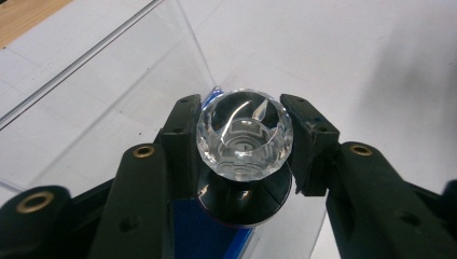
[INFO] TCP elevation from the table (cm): 8.9
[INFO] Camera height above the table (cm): 18.2
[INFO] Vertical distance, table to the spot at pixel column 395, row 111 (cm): 0.0
